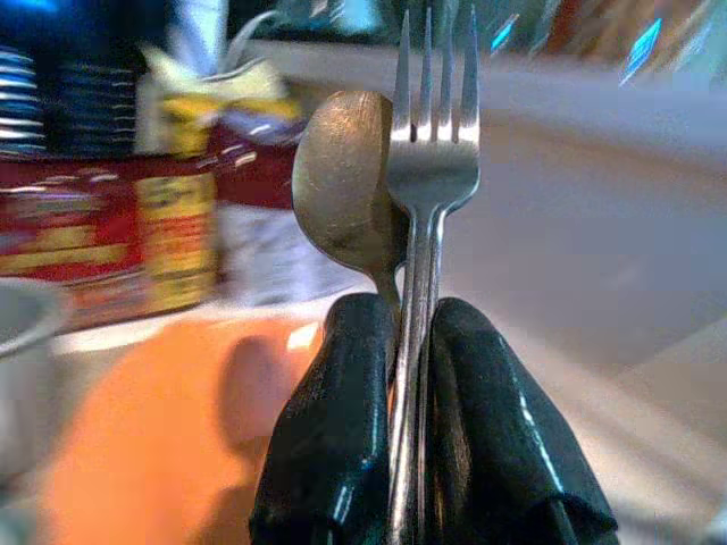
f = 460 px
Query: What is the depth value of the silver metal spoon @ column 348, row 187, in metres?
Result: 0.135 metres
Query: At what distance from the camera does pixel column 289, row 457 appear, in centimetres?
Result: 6.0 centimetres
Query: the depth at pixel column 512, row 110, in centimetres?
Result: 32.0 centimetres
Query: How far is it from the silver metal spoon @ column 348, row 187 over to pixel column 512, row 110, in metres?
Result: 0.230 metres
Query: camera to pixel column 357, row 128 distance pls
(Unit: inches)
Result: 5.5 inches
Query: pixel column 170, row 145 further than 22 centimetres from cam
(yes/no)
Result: Yes
